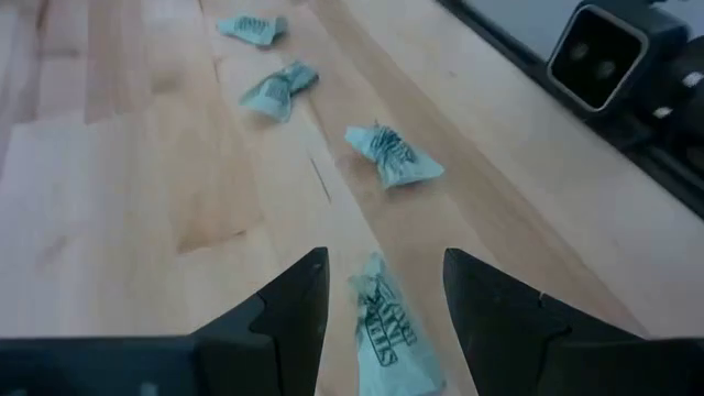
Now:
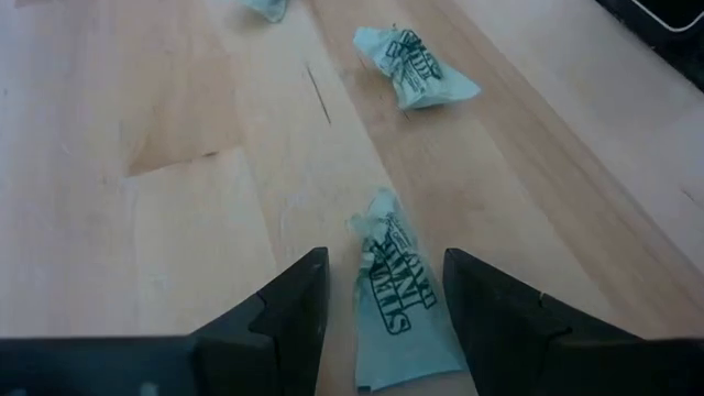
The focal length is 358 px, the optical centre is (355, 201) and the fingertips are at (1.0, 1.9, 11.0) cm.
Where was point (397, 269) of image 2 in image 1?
[385, 316]
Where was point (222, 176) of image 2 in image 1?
[250, 251]
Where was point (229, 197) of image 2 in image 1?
[256, 267]
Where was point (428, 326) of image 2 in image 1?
[411, 358]
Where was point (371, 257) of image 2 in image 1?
[365, 308]
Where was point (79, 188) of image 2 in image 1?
[141, 266]
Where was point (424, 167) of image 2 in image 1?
[404, 233]
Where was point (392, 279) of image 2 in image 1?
[381, 324]
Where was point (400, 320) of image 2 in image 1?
[389, 355]
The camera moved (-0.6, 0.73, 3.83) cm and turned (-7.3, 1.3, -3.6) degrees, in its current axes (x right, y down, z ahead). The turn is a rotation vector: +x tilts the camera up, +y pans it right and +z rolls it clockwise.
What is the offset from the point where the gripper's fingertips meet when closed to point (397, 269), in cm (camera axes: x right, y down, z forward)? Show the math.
In image 1: (385, 316)
Lens distortion: small
Without the rotation = (385, 316) rotated by (7.3, -1.3, 3.6) degrees = (370, 269)
Parallax in x = 370 - 397 = -27 px
Pixels from centre = 370 - 355 = 15 px
Depth = (focal length × move right - pixels from centre × move ahead) / parallax = (358 × (-0.6) - 15 × 3.83) / (-27) = (-214.8 - 57.45) / (-27) = -272.25 / (-27) = 10.1 cm
Right of the camera = (x - centre x) × depth / focal length = (397 - 355) × 10.1 / 358 = 1.2 cm
Down from the camera = (y - centre y) × depth / focal length = (269 - 201) × 10.1 / 358 = 1.9 cm
Offset = (right, down, depth) - fingertips = (1.2, 1.9, 10.1) - (1.0, 1.9, 11.0) = (0.2, 0.0, -0.9) cm
Between the fingers? yes
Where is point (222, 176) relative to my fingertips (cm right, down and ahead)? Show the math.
In image 1: (250, 251)
Lens distortion: small
Without the rotation = (250, 251) rotated by (7.3, -1.3, 3.6) degrees = (241, 198)
Parallax in y = 198 - 176 = 22 px
Pixels from centre = 198 - 201 = -3 px
Depth = (focal length × move down - pixels from centre × move ahead) / parallax = (358 × 0.73 - (-3) × 3.83) / 22 = (261.34 - (-11.49)) / 22 = 272.83 / 22 = 12.4 cm
Right of the camera = (x - centre x) × depth / focal length = (222 - 355) × 12.4 / 358 = -4.6 cm
Down from the camera = (y - centre y) × depth / focal length = (176 - 201) × 12.4 / 358 = -0.9 cm
Offset = (right, down, depth) - fingertips = (-4.6, -0.9, 12.4) - (1.0, 1.9, 11.0) = (-5.6, -2.8, 1.4) cm
Between the fingers? no
